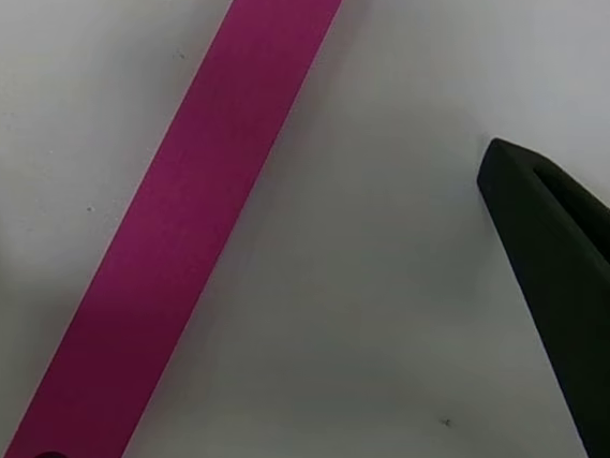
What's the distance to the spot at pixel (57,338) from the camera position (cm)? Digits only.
12.1
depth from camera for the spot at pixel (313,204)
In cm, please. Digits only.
13.2
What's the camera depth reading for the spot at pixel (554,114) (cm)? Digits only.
14.2
